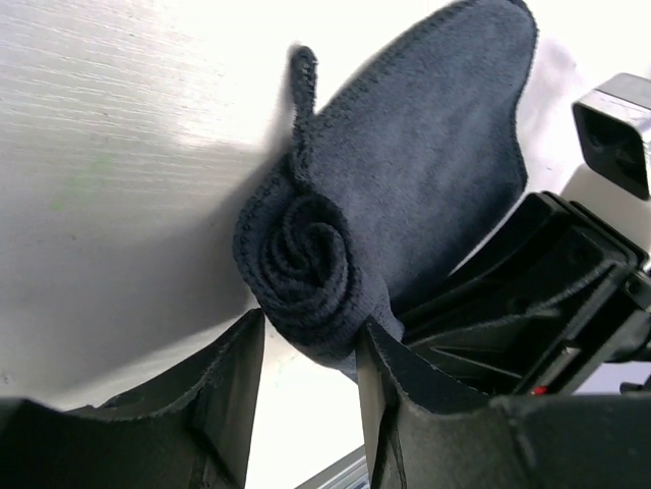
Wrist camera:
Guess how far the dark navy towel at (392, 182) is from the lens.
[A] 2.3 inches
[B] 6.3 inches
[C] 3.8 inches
B
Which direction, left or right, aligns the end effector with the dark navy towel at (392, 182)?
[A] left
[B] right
B
